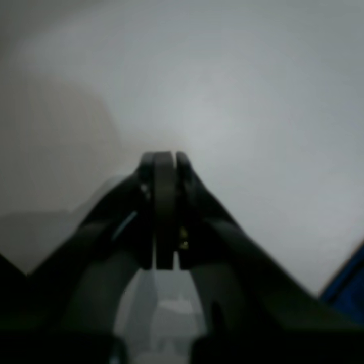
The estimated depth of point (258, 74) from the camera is 0.16 metres.
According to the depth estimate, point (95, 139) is 0.17 metres from the camera.
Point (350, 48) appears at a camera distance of 0.16 metres.
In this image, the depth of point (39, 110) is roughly 0.18 metres.
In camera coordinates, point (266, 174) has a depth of 0.15 metres.
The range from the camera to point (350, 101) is 0.16 metres.
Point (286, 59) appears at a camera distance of 0.16 metres.
